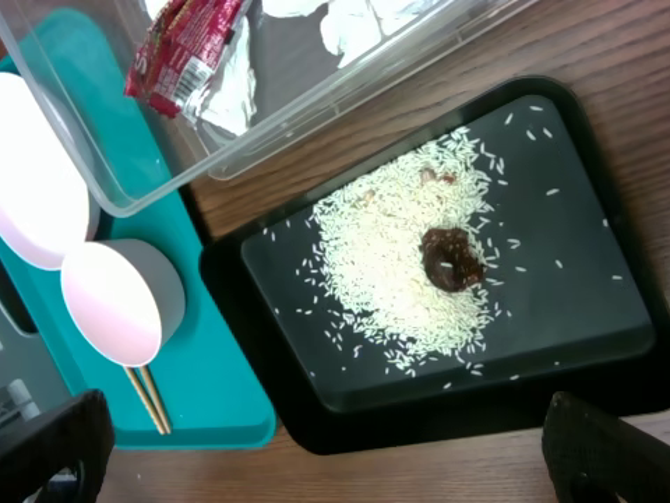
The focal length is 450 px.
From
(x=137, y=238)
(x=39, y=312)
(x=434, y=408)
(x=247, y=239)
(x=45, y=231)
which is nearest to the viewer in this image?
(x=434, y=408)

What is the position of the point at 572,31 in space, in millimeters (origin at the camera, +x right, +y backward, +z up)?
(121, -231, 112)

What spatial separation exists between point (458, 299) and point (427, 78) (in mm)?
141

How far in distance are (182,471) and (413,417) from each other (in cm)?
32.7

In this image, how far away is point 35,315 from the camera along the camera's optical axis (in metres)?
0.523

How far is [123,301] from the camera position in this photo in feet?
1.366

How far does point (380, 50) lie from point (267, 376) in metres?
0.276

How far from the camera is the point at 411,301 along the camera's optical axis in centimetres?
31.8

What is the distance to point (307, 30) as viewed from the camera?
0.911 ft

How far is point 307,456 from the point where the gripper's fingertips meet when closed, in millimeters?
362

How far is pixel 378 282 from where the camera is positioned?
324 mm

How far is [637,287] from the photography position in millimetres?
256

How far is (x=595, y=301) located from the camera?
26.9 centimetres

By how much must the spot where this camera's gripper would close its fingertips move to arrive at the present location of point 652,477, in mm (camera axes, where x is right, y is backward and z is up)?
(48, 30, 2)

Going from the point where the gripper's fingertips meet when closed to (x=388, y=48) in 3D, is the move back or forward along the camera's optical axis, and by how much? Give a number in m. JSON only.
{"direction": "forward", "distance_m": 0.079}

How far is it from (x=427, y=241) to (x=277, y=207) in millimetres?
115

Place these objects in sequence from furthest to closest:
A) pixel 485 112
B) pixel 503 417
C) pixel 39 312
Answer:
pixel 39 312
pixel 503 417
pixel 485 112

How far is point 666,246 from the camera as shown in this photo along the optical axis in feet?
0.807

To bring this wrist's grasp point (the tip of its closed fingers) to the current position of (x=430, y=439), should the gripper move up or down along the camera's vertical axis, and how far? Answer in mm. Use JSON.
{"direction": "down", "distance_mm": 93}

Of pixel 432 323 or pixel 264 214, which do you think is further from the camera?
pixel 264 214

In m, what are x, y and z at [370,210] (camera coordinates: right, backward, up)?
(0.024, -0.307, 0.028)

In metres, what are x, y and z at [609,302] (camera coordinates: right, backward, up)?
(0.160, -0.266, -0.030)

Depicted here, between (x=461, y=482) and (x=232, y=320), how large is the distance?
0.725 ft

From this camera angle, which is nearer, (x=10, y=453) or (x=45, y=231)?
(x=10, y=453)

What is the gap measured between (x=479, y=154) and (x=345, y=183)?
0.089 meters

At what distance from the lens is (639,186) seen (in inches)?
9.52

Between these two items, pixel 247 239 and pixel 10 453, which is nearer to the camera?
pixel 10 453
